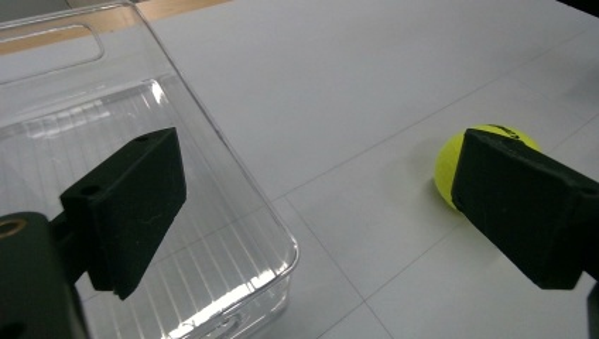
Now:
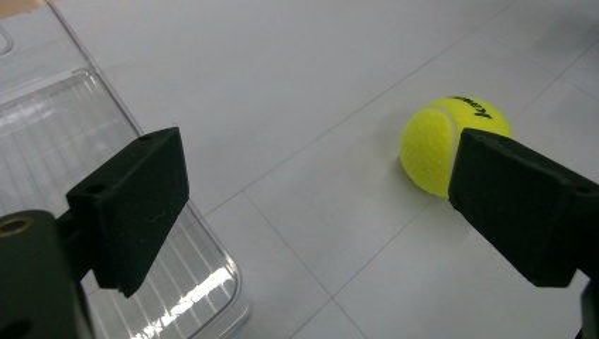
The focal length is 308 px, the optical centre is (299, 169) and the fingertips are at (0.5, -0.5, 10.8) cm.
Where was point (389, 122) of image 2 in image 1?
[423, 148]
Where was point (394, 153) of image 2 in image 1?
[428, 175]
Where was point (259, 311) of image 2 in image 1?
[295, 305]
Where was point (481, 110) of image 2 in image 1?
[514, 136]
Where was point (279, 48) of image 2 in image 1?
[325, 75]
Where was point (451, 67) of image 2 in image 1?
[483, 104]
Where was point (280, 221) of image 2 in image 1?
[318, 225]
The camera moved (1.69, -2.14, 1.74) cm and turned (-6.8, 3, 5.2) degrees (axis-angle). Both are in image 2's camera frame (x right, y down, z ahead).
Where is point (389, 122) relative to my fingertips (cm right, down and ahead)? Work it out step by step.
Same point in image 1: (423, 148)
Lens distortion: small
Without the rotation = (423, 148) rotated by (6.8, -3, -5.2) degrees = (403, 101)
Shift in y = 101 - 122 = -21 px
Pixels from centre = 101 - 169 = -68 px
Depth = (focal length * move down - pixels from centre * move ahead) / shift = (308 * (-2.14) - (-68) * 1.74) / (-21) = (-659.12 - (-118.32)) / (-21) = -540.8 / (-21) = 25.8 cm
Right of the camera = (x - centre x) * depth / focal length = (389 - 299) * 25.8 / 308 = 7.5 cm
Down from the camera = (y - centre y) * depth / focal length = (122 - 169) * 25.8 / 308 = -3.9 cm
From the fingertips = (right, down, depth) - fingertips = (7.5, -3.9, 25.8) - (0.5, -0.5, 10.8) = (7.0, -3.4, 15.0) cm
Between the fingers? no
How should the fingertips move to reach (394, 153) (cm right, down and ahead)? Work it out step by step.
Same point in image 1: (428, 175)
Lens distortion: small
Without the rotation = (428, 175) rotated by (6.8, -3, -5.2) degrees = (409, 128)
Shift in y = 128 - 153 = -25 px
Pixels from centre = 128 - 169 = -41 px
Depth = (focal length * move down - pixels from centre * move ahead) / shift = (308 * (-2.14) - (-41) * 1.74) / (-25) = (-659.12 - (-71.34)) / (-25) = -587.78 / (-25) = 23.5 cm
Right of the camera = (x - centre x) * depth / focal length = (394 - 299) * 23.5 / 308 = 7.2 cm
Down from the camera = (y - centre y) * depth / focal length = (153 - 169) * 23.5 / 308 = -1.2 cm
From the fingertips = (right, down, depth) - fingertips = (7.2, -1.2, 23.5) - (0.5, -0.5, 10.8) = (6.7, -0.7, 12.7) cm
Between the fingers? no
